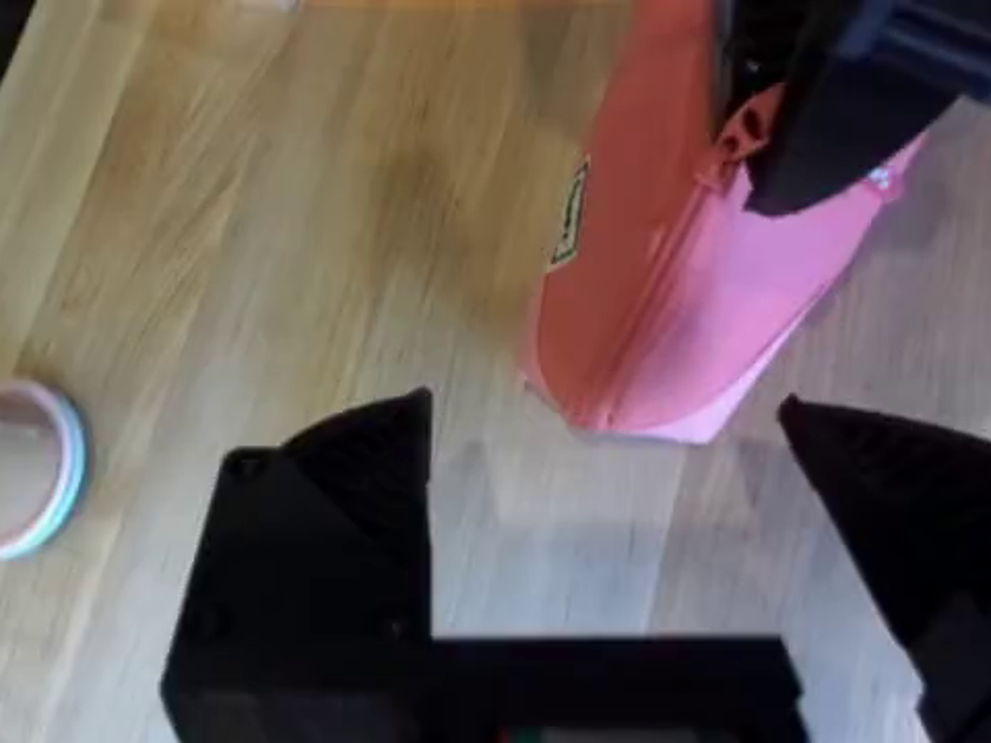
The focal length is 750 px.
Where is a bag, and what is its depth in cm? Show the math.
Location: (686, 279)
Edges: (560, 410), (775, 88)
Span in the image = √((775 - 560)² + (410 - 88)²) = 387 px
Actual span ≈ 11.4 cm
Depth = focal length × actual span / span in the image = 750 × 11.4 / 387 = 22.1 cm
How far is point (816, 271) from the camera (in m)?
0.22
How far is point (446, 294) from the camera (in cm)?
32.4
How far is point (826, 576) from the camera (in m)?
0.26
